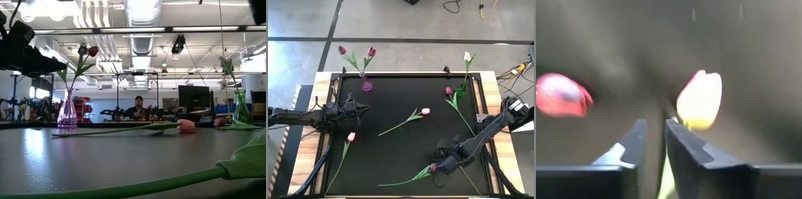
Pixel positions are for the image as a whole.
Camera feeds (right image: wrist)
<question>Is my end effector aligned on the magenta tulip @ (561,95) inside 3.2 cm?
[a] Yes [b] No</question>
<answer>[b]</answer>
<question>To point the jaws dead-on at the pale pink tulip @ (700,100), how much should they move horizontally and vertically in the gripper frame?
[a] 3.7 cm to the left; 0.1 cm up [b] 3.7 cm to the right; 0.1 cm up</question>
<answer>[b]</answer>
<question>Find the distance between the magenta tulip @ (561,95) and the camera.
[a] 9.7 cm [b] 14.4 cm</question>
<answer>[b]</answer>
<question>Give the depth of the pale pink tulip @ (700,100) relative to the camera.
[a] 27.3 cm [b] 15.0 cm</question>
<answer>[b]</answer>
